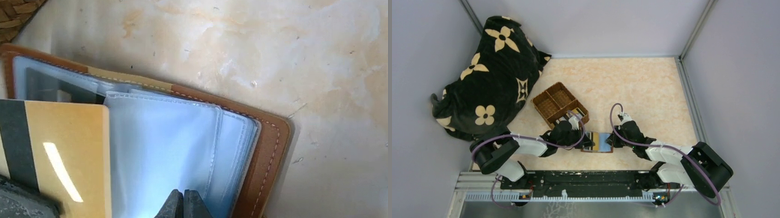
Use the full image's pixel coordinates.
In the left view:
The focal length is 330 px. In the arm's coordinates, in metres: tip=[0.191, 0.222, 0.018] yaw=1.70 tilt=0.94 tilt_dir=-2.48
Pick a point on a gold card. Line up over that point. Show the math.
Gold card: pixel (64, 170)
Where the gripper would land: (197, 191)
Gap right in the image ≈ -0.050 m
Gap up in the image ≈ 0.011 m
Image right, in the arm's axes = (cos(yaw), sin(yaw)) = (cos(1.70), sin(1.70)) = (-0.129, 0.992)
Image up, in the arm's axes = (-sin(yaw), cos(yaw)) = (-0.992, -0.129)
Move = gap right × image right + gap up × image up = -0.050 × (-0.129, 0.992) + 0.011 × (-0.992, -0.129) = (-0.004, -0.051) m
Target = tip + move = (0.191, 0.222) + (-0.004, -0.051) = (0.187, 0.171) m
Distance to move = √((-0.004)² + (-0.051)²) = 0.051 m
Lined up before the move (within 0.02 m)? 0.051 ≥ 0.02, so no
